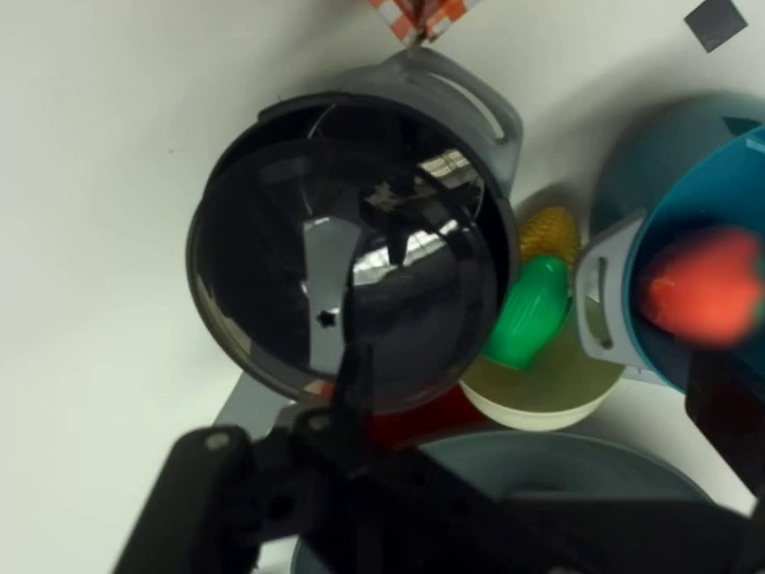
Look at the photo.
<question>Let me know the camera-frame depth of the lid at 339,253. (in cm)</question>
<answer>18.7 cm</answer>
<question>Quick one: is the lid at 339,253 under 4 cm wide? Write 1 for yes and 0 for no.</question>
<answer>0</answer>
